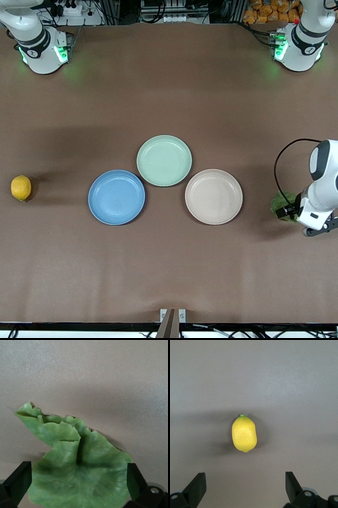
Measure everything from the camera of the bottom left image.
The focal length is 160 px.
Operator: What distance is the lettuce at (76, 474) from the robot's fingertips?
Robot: 0.6cm
